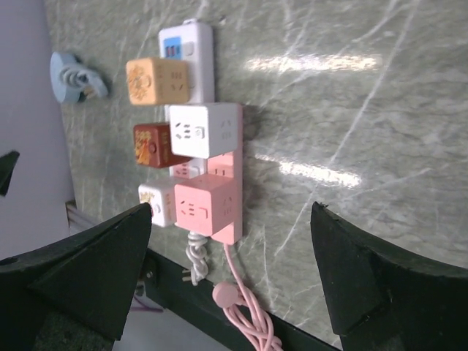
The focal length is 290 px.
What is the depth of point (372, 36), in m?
0.277
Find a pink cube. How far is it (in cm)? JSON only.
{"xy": [207, 199], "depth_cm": 34.1}
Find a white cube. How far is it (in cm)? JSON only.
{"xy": [156, 193], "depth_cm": 38.9}
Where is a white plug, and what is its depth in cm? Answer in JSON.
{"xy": [203, 129], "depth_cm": 31.7}
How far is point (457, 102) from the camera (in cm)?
25.1
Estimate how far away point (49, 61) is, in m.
0.687
